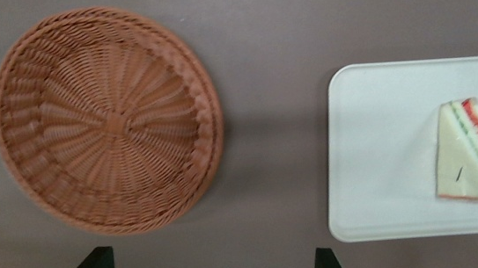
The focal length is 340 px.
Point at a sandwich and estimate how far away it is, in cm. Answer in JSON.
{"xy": [474, 152], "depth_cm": 43.5}
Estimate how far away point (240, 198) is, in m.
0.52
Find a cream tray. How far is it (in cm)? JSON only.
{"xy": [372, 191], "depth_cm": 51.3}
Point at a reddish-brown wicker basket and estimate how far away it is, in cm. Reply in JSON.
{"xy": [104, 117], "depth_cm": 47.2}
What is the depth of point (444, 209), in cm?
52.2
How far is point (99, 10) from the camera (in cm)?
39.2
